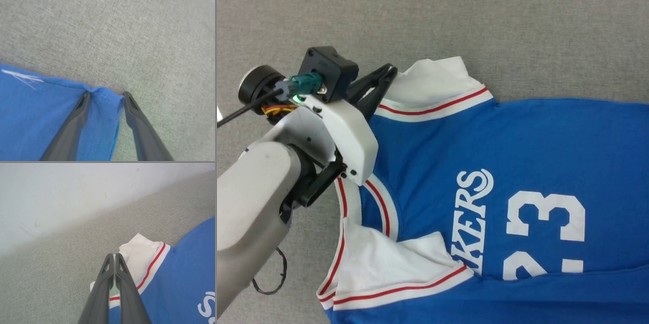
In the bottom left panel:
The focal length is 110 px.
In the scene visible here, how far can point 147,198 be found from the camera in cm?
32.0

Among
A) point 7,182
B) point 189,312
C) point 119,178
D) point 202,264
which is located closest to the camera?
point 189,312

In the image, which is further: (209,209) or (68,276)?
(209,209)

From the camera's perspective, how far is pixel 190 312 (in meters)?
0.145

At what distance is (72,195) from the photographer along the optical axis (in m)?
0.319

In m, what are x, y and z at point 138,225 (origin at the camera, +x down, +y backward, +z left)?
(-0.043, -0.257, -0.072)

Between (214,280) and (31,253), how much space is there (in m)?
0.371

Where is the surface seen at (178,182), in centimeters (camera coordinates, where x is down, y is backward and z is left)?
(-26.6, -44.2, -30.9)

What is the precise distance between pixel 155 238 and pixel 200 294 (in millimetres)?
120

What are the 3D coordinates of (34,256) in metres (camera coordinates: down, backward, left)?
(0.030, -0.265, 0.166)

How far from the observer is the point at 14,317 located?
0.629ft

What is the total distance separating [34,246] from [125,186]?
0.322 meters

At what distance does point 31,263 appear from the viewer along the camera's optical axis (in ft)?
0.832

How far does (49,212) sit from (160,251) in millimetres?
315

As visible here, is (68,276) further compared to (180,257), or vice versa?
(68,276)

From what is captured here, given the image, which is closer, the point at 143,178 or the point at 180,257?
the point at 180,257

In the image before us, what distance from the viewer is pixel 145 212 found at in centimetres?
28.3

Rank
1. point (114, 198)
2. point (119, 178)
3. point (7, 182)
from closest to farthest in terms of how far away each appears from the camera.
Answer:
point (7, 182)
point (119, 178)
point (114, 198)

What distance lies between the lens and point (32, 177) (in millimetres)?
249

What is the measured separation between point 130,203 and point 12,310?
34.8cm

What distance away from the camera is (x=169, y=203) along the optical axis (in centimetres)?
28.6

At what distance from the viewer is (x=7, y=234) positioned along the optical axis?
0.334m

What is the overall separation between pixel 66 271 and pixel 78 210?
214 mm
